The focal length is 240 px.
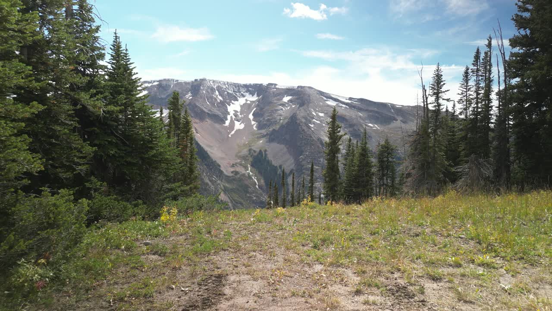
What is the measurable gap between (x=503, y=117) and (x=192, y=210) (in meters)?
26.1

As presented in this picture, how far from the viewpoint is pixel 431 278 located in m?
5.23

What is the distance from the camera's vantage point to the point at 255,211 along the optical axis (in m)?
13.9

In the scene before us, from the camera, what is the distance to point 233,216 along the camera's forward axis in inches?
492

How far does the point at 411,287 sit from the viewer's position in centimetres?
495

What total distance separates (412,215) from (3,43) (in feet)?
48.7

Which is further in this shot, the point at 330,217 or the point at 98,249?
the point at 330,217

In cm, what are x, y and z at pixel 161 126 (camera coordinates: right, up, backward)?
(-784, 199, -1631)

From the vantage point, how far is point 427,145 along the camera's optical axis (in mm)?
28344

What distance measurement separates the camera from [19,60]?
867 centimetres

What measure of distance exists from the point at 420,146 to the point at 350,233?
24634mm

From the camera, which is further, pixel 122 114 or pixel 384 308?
pixel 122 114

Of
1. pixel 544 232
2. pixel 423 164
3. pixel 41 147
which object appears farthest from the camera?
pixel 423 164

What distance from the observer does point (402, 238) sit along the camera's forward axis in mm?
7500

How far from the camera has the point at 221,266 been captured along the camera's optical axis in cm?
654

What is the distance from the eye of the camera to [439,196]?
12.0m

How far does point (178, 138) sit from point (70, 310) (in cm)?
3715

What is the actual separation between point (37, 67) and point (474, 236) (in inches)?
652

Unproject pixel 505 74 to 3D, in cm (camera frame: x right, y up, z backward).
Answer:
(2000, 704, -2083)

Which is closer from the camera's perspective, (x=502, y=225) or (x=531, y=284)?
(x=531, y=284)

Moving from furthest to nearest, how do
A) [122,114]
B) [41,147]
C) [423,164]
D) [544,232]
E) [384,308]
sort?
[423,164] → [122,114] → [41,147] → [544,232] → [384,308]

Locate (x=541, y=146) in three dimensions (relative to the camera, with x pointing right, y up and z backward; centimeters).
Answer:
(2045, 71, -1842)

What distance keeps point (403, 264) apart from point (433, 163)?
27663 millimetres
